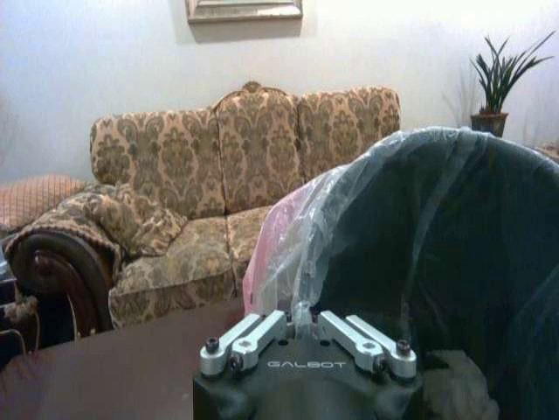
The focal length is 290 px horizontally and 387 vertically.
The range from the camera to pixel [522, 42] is 2.50 m.
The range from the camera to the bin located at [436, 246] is 0.31 m.
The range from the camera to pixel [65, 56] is 1.77 m.
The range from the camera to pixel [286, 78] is 2.11 m.
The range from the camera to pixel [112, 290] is 1.21 m.
